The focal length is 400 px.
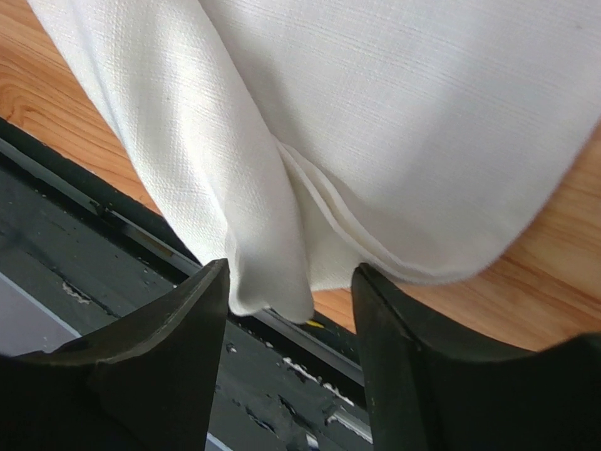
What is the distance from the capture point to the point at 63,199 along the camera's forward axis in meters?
0.251

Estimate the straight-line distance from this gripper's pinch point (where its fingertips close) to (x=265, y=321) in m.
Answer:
0.077

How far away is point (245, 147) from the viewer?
138mm

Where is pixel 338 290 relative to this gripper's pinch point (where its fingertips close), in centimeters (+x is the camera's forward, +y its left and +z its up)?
(1.9, -2.0, -1.0)

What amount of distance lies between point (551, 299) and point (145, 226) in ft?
0.683

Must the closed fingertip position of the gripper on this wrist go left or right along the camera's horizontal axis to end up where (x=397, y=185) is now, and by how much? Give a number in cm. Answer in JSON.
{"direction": "right", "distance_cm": 3.6}

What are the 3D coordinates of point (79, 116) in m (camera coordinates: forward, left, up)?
(0.198, 0.111, 0.055)

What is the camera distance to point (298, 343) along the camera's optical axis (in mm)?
210

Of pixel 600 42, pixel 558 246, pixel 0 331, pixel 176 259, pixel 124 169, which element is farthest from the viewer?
pixel 0 331

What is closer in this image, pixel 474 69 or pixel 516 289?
pixel 474 69

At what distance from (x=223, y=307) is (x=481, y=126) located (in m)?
0.096

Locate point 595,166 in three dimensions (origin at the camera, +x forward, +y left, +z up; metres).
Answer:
(0.106, -0.077, 0.015)

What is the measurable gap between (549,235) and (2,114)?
28.2 centimetres

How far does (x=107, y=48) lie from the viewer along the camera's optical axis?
13.7 cm

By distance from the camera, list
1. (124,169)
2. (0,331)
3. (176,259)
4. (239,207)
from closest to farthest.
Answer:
1. (239,207)
2. (124,169)
3. (176,259)
4. (0,331)

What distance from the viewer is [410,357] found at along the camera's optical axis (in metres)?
0.072

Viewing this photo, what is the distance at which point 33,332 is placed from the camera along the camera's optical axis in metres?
0.365

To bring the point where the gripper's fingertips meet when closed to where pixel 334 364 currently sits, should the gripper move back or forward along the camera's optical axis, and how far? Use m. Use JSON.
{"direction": "forward", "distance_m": 0.056}

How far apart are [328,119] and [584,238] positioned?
84 mm

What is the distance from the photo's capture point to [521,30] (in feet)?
0.329

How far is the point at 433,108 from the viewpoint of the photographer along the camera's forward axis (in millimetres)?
118

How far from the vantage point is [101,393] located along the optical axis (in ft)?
0.165

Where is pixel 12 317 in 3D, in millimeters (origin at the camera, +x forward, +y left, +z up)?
(374, 274, -88)

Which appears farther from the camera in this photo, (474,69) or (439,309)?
(439,309)

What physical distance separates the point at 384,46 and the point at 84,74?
11.8 cm

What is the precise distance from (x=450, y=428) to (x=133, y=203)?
0.221 m
